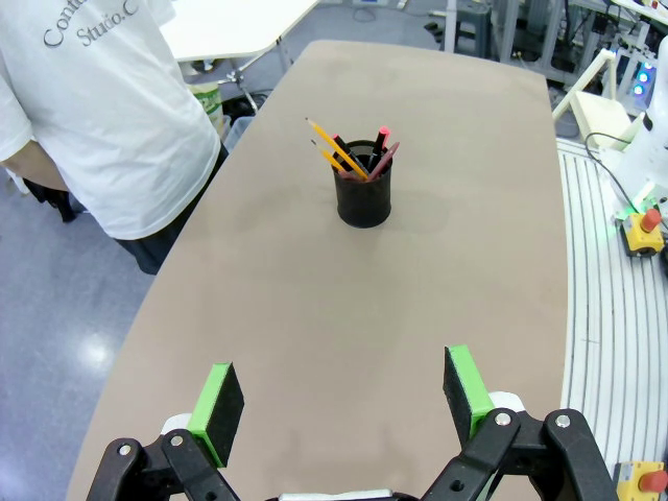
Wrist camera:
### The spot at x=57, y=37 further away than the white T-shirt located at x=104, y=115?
no

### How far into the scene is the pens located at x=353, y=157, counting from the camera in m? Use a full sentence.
The depth at the pens located at x=353, y=157 is 0.500 metres.

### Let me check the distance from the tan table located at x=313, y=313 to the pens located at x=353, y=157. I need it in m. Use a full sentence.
The tan table located at x=313, y=313 and the pens located at x=353, y=157 sit about 0.217 metres from each other.

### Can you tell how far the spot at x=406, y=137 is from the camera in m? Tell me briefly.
The depth at the spot at x=406, y=137 is 0.658 metres.

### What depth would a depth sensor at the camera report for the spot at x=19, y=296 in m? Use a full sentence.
Along the camera's viewing axis, the spot at x=19, y=296 is 1.692 metres out.

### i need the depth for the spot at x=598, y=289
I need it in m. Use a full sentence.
Along the camera's viewing axis, the spot at x=598, y=289 is 0.612 metres out.

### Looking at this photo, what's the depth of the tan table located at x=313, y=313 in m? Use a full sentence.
The distance between the lens and the tan table located at x=313, y=313 is 0.498 metres.

